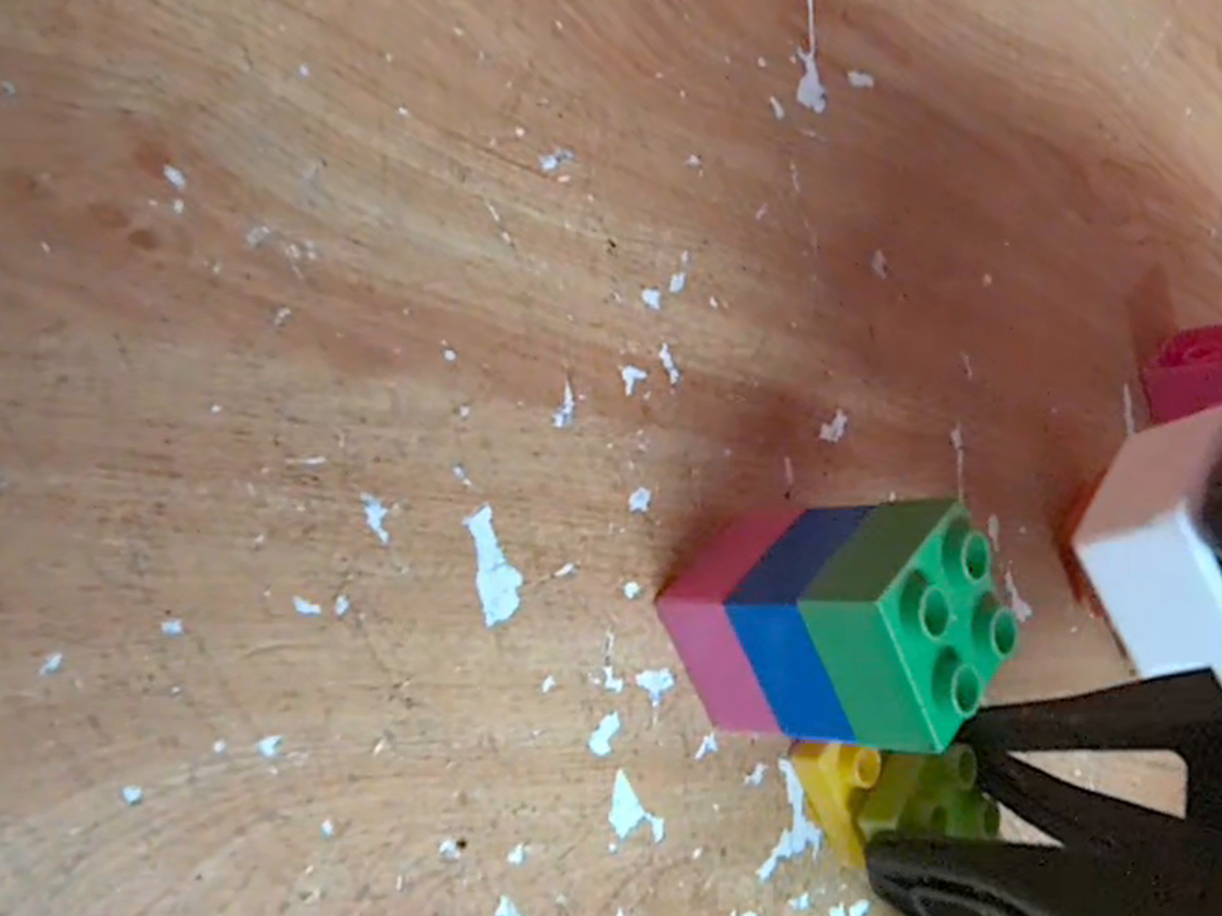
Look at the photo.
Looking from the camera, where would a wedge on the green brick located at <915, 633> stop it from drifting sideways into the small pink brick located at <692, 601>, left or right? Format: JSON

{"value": "left"}

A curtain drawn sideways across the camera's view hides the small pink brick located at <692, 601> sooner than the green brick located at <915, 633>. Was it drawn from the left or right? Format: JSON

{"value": "left"}

